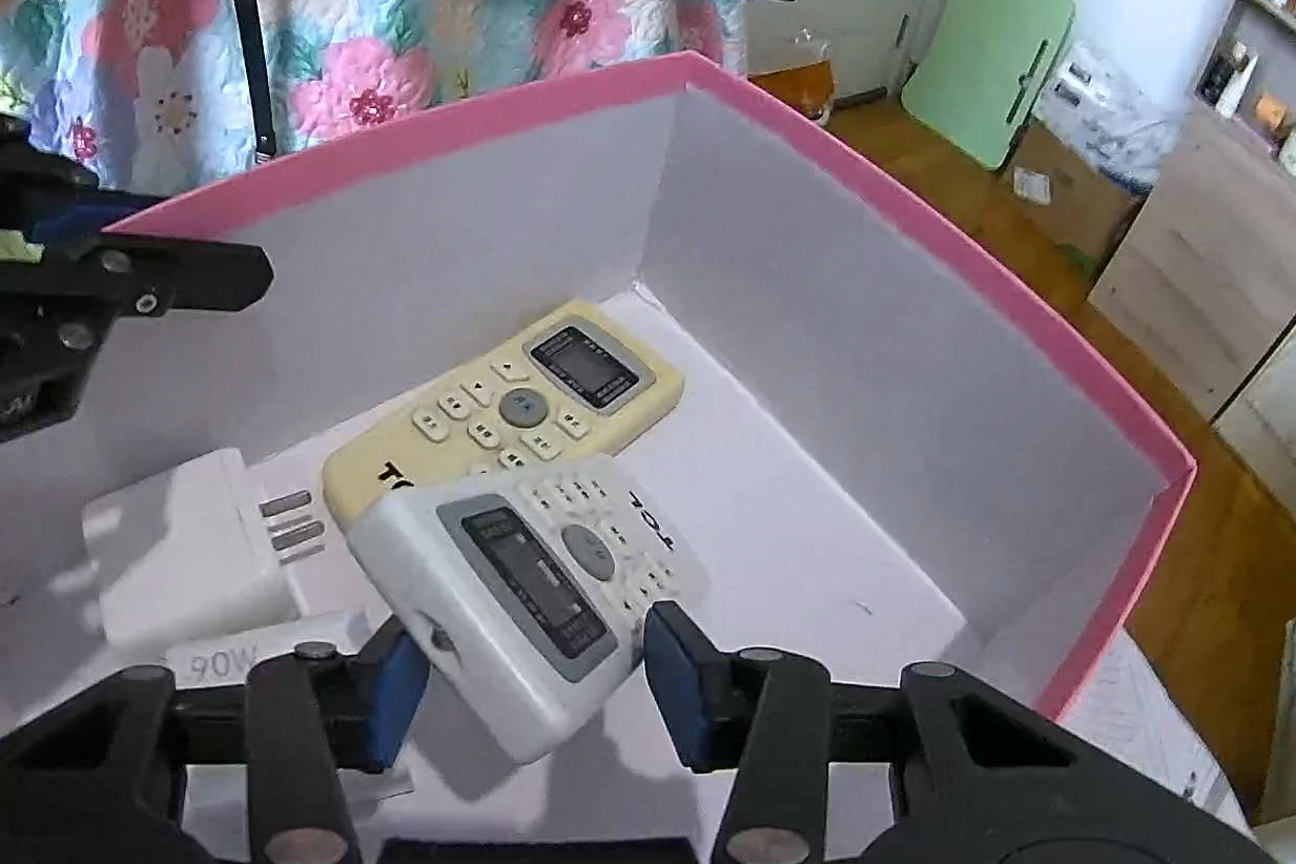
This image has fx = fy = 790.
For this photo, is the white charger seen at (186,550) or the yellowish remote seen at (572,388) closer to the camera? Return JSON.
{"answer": "white charger"}
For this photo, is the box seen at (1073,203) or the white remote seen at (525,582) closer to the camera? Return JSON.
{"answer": "white remote"}
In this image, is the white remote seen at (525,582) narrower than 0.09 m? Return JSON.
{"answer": true}
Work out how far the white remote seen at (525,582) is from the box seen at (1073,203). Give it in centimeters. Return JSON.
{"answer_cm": 209.6}
